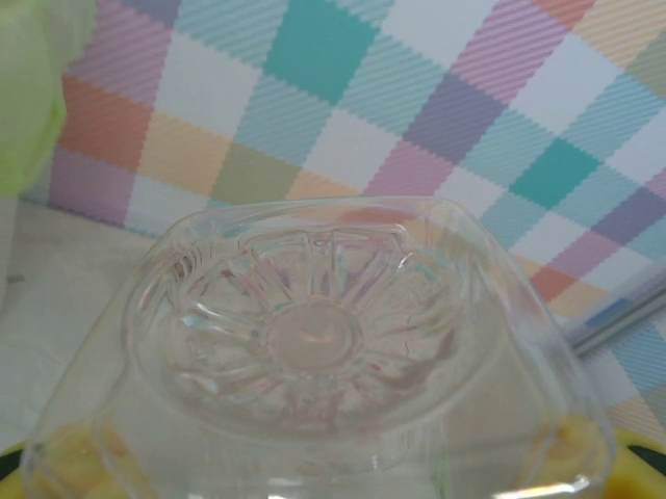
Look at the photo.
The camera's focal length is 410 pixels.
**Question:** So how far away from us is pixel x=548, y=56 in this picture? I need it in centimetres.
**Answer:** 42.5

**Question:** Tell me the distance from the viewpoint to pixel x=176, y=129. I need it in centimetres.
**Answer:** 45.0

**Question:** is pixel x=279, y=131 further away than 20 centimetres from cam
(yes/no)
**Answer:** Yes.

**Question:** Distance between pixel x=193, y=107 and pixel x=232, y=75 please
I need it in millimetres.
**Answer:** 57

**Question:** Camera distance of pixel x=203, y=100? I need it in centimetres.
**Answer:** 43.0

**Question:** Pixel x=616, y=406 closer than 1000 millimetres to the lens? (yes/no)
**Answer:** Yes.

